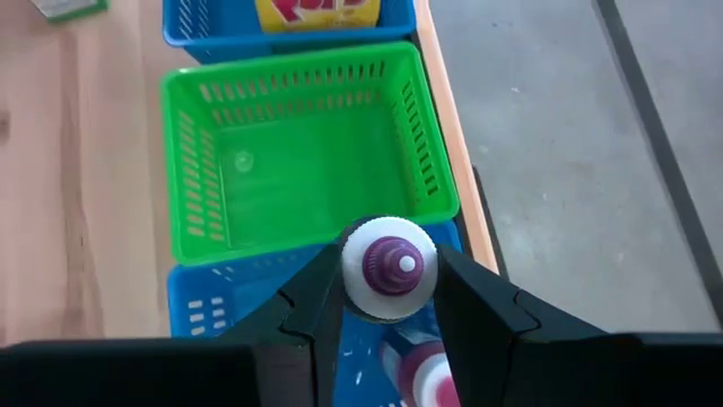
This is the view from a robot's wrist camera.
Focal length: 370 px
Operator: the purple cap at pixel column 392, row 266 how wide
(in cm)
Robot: 1.5
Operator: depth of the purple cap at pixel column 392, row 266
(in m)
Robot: 0.091
